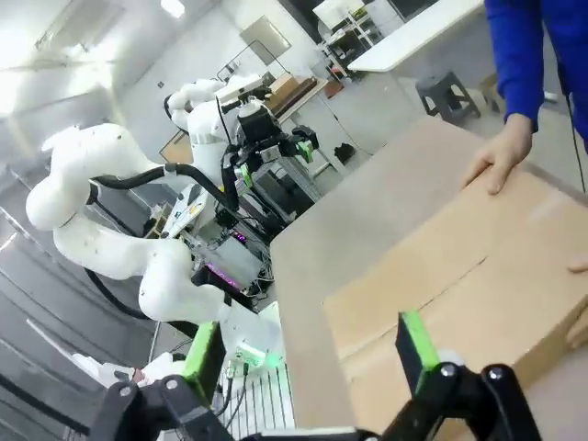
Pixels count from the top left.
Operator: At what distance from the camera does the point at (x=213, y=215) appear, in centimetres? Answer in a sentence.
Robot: The estimated depth of the point at (x=213, y=215) from the camera is 227.7 cm.
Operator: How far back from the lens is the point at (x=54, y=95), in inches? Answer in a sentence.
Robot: From the viewpoint of this photo, the point at (x=54, y=95) is 98.7 in away.
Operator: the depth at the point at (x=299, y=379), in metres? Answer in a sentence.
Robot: The camera sees the point at (x=299, y=379) at a depth of 0.546 m.
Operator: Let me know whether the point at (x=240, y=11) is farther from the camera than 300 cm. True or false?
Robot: True
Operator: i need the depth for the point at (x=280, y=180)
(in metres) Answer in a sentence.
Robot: In this image, the depth of the point at (x=280, y=180) is roughly 2.442 m.
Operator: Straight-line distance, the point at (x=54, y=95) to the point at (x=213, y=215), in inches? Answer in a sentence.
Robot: The 3D distance between the point at (x=54, y=95) and the point at (x=213, y=215) comes to 87.2 in.
